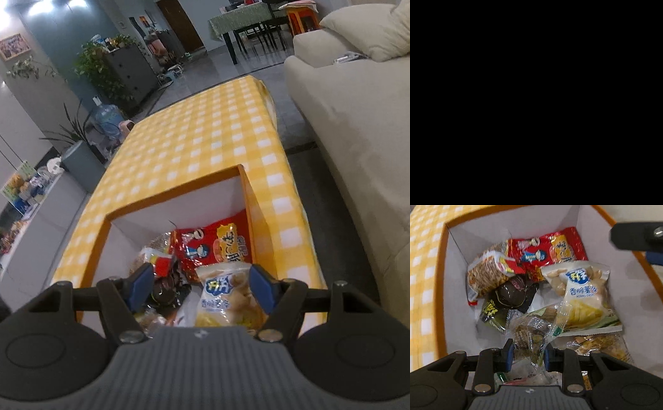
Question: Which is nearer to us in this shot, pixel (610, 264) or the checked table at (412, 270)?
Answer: pixel (610, 264)

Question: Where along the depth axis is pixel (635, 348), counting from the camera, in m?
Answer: 0.177 m

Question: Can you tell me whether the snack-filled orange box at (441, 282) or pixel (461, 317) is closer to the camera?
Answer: the snack-filled orange box at (441, 282)

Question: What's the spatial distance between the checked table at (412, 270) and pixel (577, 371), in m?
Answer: 0.387 m

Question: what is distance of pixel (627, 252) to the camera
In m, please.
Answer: 0.152 m

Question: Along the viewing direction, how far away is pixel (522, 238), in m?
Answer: 0.235 m

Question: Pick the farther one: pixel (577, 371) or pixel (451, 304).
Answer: pixel (451, 304)

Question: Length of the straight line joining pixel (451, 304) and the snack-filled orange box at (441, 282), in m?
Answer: 0.025 m

